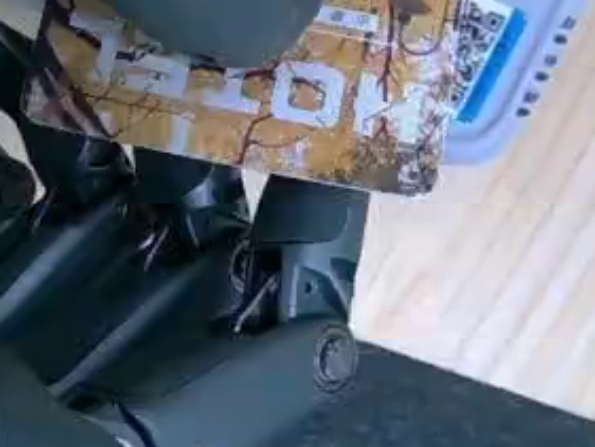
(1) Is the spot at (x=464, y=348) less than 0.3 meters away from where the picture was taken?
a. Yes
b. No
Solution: a. Yes
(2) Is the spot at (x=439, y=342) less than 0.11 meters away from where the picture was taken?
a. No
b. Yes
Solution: a. No
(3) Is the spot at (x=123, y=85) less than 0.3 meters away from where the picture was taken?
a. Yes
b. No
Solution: a. Yes
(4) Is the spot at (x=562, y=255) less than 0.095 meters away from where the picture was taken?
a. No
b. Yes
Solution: a. No
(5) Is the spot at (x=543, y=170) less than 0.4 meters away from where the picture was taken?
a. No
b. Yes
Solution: b. Yes
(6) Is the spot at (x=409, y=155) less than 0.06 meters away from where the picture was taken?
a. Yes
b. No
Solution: b. No
